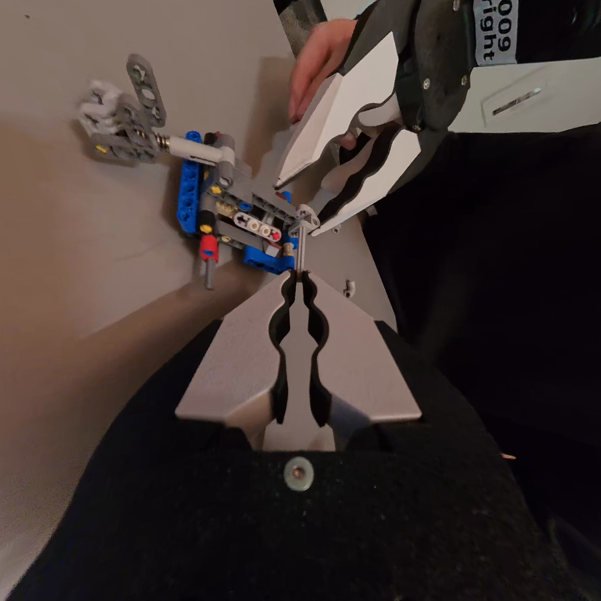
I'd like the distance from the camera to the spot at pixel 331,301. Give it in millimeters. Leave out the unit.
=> 108
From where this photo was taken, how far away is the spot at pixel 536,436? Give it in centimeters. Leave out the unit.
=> 26.9
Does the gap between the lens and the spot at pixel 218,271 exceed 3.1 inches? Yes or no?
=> Yes.
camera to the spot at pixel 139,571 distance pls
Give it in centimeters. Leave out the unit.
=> 3.9
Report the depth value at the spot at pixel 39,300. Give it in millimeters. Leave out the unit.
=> 91
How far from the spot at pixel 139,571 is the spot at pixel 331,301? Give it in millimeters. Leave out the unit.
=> 89
